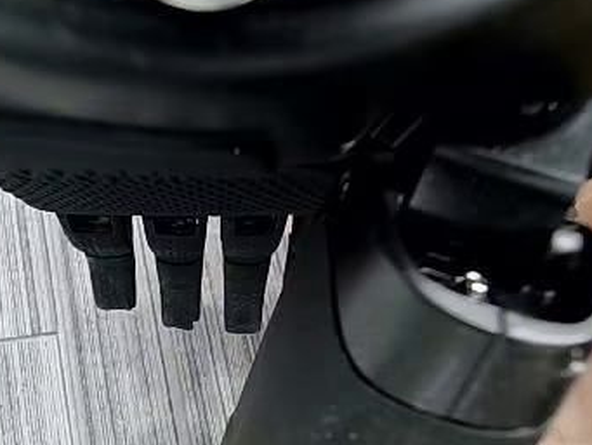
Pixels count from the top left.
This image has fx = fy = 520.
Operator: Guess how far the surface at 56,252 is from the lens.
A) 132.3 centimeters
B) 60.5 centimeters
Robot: B
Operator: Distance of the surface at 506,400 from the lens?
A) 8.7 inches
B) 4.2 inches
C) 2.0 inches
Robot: C
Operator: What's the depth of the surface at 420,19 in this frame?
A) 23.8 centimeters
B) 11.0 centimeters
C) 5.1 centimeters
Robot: C
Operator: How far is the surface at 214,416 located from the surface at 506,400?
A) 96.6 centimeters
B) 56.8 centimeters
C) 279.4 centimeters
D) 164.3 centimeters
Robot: B
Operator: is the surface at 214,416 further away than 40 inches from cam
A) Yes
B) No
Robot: B
